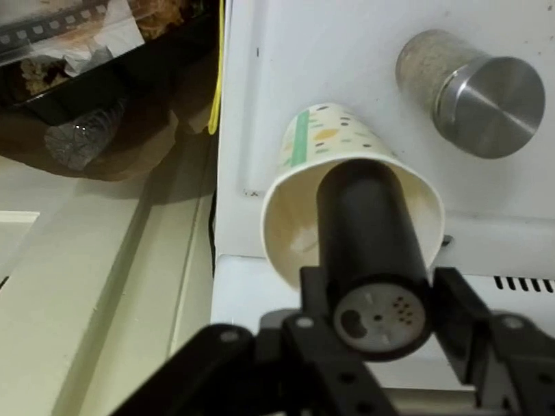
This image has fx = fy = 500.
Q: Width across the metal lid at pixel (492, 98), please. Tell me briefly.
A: About 1.7in, judging by the image.
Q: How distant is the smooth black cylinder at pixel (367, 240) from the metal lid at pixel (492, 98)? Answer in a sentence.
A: They're about 4.1in apart.
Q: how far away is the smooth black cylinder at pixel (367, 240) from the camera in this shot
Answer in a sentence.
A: The camera is 6.6in from the smooth black cylinder at pixel (367, 240).
